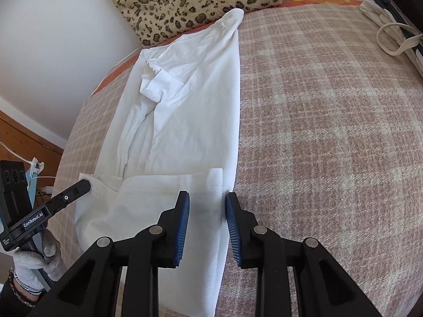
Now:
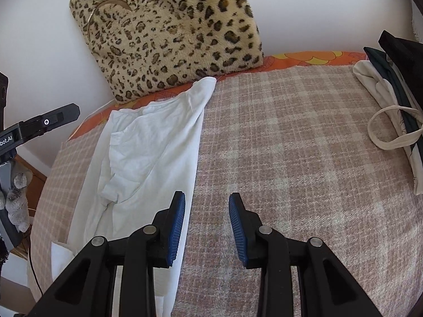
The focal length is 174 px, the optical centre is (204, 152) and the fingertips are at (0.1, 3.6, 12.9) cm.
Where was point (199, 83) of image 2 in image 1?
[230, 13]
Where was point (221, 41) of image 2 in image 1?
out of view
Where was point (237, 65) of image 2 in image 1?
[260, 2]
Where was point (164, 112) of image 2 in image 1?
[199, 37]
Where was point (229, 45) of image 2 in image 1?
out of view
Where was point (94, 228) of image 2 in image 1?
[129, 140]
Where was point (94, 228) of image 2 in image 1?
[130, 140]
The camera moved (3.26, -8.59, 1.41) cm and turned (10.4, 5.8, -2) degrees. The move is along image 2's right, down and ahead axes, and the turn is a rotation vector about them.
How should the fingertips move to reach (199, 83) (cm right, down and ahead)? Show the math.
Same point in image 1: (230, 13)
Lens distortion: too large to triangulate
Depth by eye: about 24.6 cm
Right of the camera: about -0.8 cm
Down from the camera: about -10.4 cm
From the fingertips = (right, down, depth) - fingertips = (-0.8, -10.4, 24.6) - (0.1, 3.6, 12.9) = (-0.9, -14.0, 11.7) cm
If I closed now, would that point be between the fingertips? no
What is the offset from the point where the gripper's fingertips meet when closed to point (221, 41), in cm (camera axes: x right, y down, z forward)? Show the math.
Same point in image 1: out of view, so can't triangulate
Depth by eye: about 24.2 cm
Right of the camera: about 2.7 cm
Down from the camera: about -18.3 cm
From the fingertips = (right, down, depth) - fingertips = (2.7, -18.3, 24.2) - (0.1, 3.6, 12.9) = (2.6, -21.9, 11.3) cm
If I closed now, would that point be between the fingertips? no
